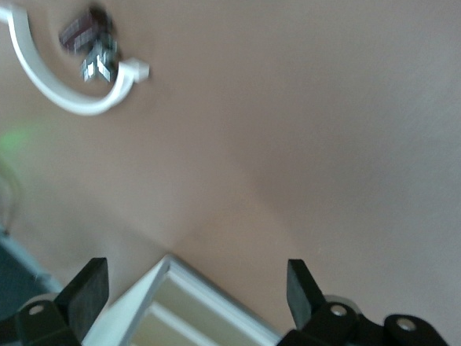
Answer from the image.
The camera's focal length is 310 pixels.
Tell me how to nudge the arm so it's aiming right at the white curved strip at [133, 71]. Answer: left 8.4 cm / up 14.6 cm
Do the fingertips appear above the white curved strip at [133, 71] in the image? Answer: no
